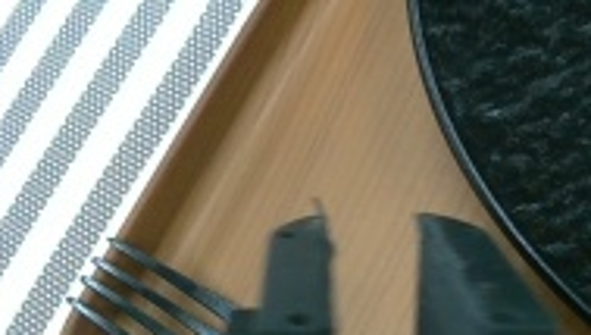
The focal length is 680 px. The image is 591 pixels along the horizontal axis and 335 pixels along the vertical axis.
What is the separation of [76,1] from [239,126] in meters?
0.079

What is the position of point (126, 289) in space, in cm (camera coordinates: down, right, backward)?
(2.9, -4.0, -16.0)

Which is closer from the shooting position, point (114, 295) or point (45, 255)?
point (114, 295)

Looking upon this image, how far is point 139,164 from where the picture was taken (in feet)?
0.596

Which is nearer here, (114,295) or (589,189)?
(589,189)

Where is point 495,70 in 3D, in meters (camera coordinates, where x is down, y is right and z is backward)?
(-0.021, 0.043, -0.146)

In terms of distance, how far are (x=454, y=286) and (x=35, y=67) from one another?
0.165 meters

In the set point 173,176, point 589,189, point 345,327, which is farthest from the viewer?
point 173,176

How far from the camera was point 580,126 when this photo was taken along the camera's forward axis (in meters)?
0.134

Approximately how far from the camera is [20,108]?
20.6 cm

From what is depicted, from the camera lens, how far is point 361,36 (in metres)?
0.166

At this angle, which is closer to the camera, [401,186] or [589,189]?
[589,189]

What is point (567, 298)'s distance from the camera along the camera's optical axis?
0.337 ft

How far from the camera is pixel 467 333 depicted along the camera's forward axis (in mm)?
79

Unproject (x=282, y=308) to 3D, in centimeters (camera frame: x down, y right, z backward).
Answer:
(1.7, -0.1, -8.0)

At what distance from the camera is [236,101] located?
169 mm

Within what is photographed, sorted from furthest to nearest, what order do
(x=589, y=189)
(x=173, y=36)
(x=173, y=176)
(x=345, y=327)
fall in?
1. (x=173, y=36)
2. (x=173, y=176)
3. (x=345, y=327)
4. (x=589, y=189)

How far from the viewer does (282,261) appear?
0.305ft

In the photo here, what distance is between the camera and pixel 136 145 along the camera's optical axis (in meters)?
0.184

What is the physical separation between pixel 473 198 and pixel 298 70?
0.182 feet

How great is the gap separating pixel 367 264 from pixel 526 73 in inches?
2.08

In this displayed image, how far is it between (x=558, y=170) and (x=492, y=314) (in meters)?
0.052
